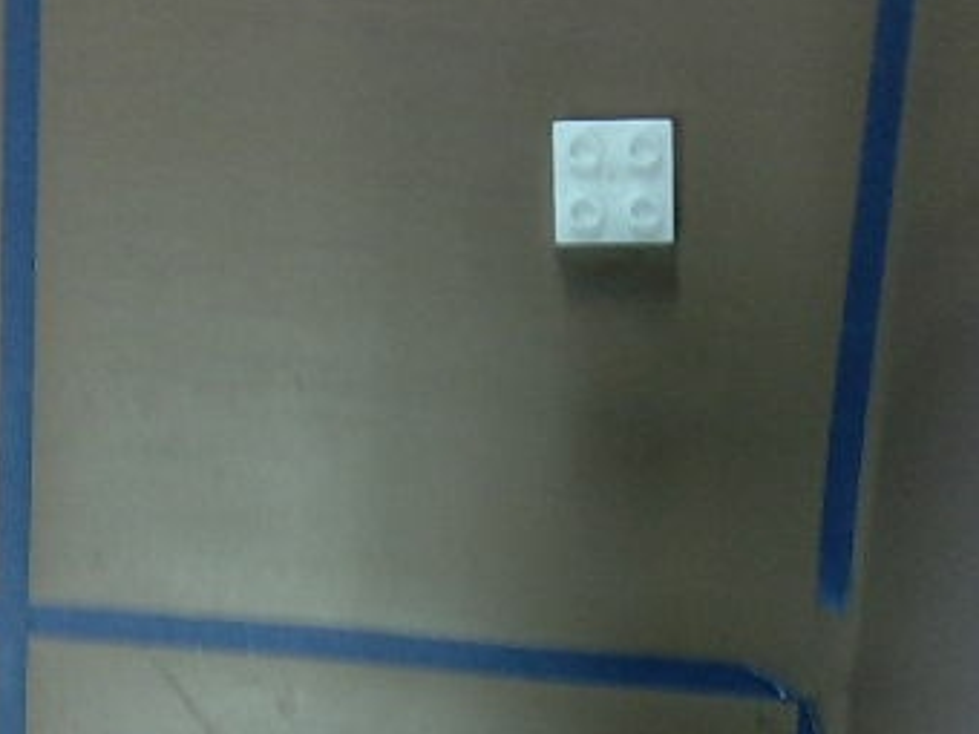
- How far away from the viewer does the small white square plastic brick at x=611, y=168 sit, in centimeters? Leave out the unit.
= 37.1
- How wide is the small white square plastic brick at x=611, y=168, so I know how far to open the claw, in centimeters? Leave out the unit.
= 3.3
